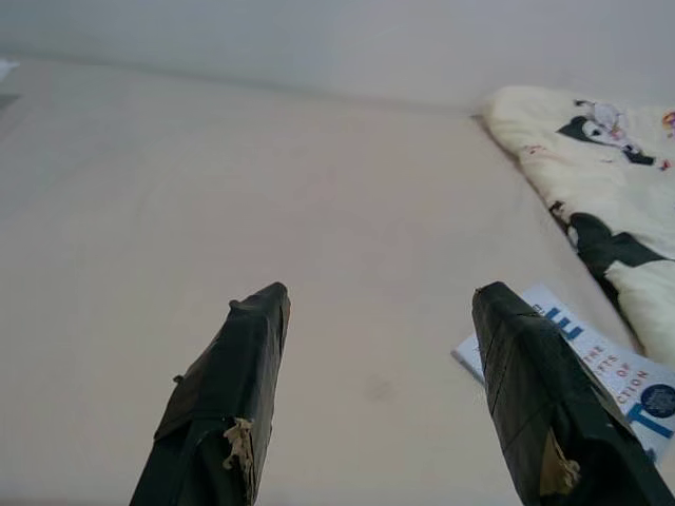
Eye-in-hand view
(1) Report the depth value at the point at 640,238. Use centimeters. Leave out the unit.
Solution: 59.9
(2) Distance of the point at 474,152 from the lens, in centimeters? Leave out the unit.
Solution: 84.9
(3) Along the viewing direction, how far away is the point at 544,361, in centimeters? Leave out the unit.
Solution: 7.1
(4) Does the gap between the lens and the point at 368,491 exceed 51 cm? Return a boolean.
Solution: False
